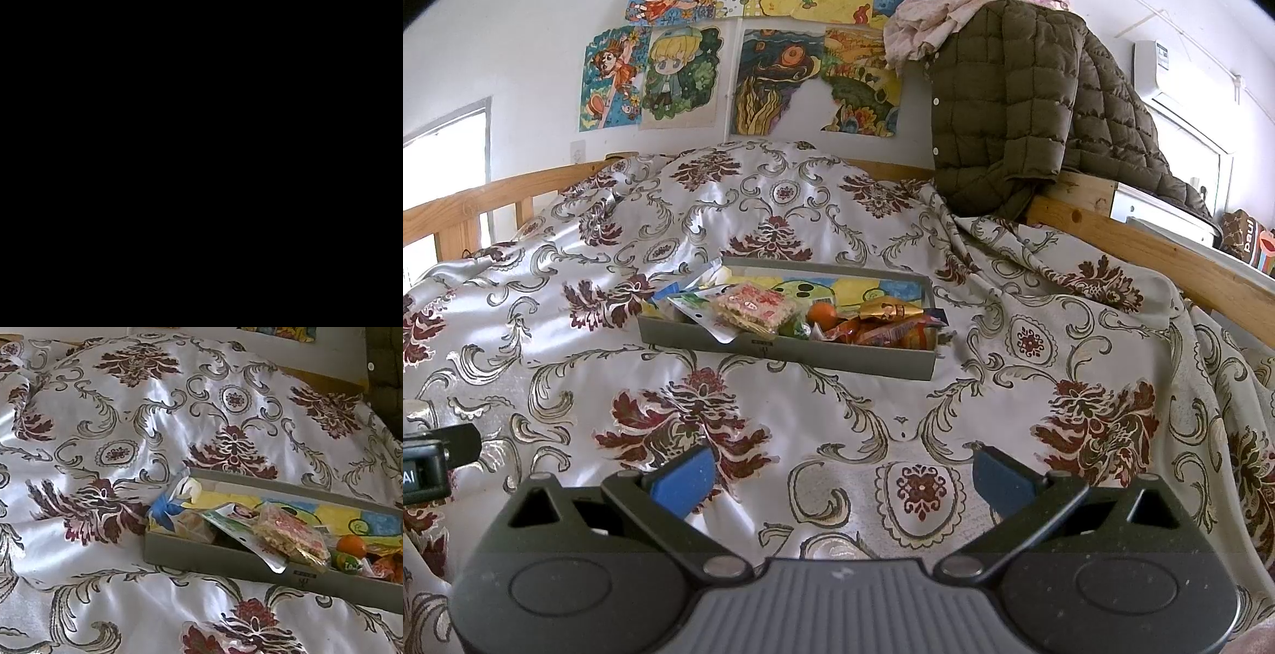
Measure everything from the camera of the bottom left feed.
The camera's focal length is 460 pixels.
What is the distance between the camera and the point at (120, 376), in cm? 83.4 centimeters
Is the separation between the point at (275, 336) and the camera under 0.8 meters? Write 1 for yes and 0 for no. 0
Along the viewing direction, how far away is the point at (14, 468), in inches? 20.5 inches
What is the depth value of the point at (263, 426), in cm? 84.0 centimeters
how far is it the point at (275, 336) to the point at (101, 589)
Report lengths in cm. 112.4 centimeters
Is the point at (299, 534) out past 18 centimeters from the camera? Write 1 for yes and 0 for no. 1
